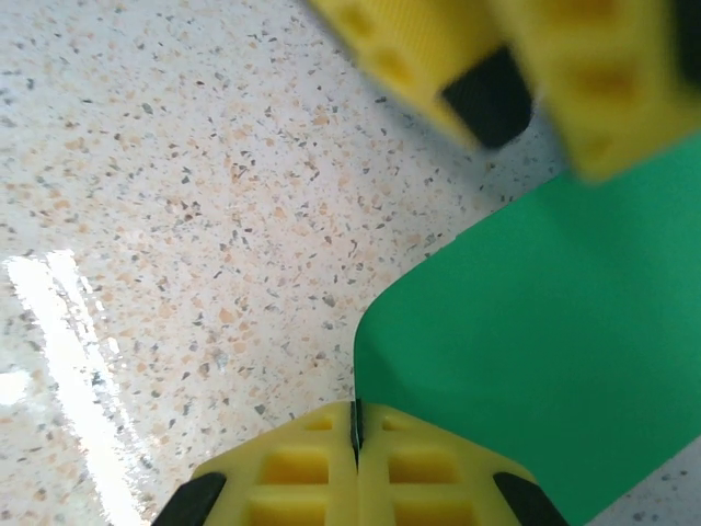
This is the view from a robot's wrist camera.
What's the distance to the point at (296, 102) from the camera position (millimeters)? Use a full sentence.
Answer: The z-distance from the camera to the point at (296, 102) is 154 millimetres.
From this vantage point, how far off is the point at (228, 213) (millimeters)? Use a full sentence.
Answer: From the lens, the point at (228, 213) is about 143 millimetres away.
The point at (8, 391) is how far from the camera (millimeters)? Use a full sentence.
Answer: The distance from the camera to the point at (8, 391) is 123 millimetres.
At what distance from the camera does the point at (474, 327) appear (millimeters)? Use a full sentence.
Answer: Seen from the camera, the point at (474, 327) lies at a depth of 141 millimetres.
Which is closer: the point at (126, 36), the point at (56, 393)? Use a full sentence.
Answer: Of the point at (126, 36) and the point at (56, 393), the lower depth value goes to the point at (56, 393).
Depth reading at the point at (239, 439) (millimeters)? Use a full sentence.
Answer: Looking through the camera, the point at (239, 439) is about 129 millimetres away.
how far is the point at (239, 439) from the point at (474, 327) in real life
(in millimeters) Use a full sentence.
Answer: The vector from the point at (474, 327) to the point at (239, 439) has a length of 82 millimetres.
